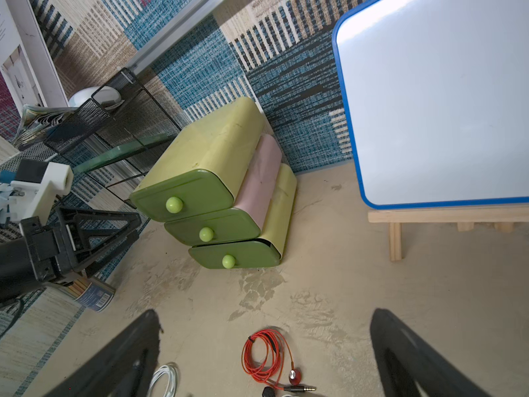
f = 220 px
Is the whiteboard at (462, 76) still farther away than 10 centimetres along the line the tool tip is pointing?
yep
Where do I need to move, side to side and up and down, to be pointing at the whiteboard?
Shift 17.8 centimetres right and 8.9 centimetres up.
